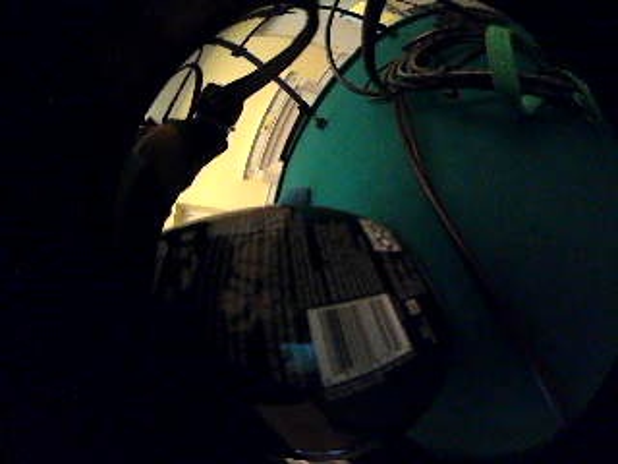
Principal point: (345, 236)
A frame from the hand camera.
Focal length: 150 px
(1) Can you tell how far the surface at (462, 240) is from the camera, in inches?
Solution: 2.3 inches or so.
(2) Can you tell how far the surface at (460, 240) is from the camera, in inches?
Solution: 2.4 inches or so.
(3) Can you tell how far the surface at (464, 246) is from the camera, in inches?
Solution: 2.3 inches or so.
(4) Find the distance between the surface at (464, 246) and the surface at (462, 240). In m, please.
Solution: 0.003 metres or so.
